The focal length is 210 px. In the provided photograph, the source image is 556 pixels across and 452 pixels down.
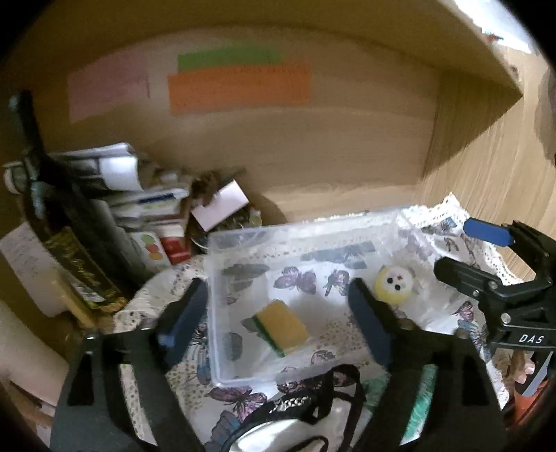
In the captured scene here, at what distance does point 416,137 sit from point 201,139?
0.427 meters

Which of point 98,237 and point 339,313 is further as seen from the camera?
point 339,313

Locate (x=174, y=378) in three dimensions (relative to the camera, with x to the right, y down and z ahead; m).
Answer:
(-0.105, 0.157, 0.156)

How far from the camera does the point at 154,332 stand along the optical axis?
71 millimetres

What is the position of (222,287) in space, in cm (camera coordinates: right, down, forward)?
(-6.9, 7.8, 25.4)

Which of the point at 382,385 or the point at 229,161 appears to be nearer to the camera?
the point at 382,385

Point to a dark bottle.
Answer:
[70, 243]

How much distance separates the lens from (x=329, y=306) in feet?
0.787

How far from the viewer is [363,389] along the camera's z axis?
0.151 meters

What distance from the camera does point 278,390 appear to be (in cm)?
15.9

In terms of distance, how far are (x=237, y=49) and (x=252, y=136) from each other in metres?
0.138

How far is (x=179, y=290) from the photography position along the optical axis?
0.704 feet

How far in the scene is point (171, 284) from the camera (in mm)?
207

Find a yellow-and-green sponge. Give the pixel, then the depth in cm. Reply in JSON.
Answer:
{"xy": [283, 327], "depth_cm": 15.4}

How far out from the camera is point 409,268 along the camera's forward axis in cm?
27.9

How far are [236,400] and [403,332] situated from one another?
0.562 ft

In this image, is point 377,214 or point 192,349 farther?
point 377,214

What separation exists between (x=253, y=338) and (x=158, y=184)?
0.211 metres

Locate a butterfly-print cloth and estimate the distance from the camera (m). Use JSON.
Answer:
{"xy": [195, 376], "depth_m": 0.164}

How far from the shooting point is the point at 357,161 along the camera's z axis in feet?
1.218

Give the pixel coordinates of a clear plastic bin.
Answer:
(222, 296)
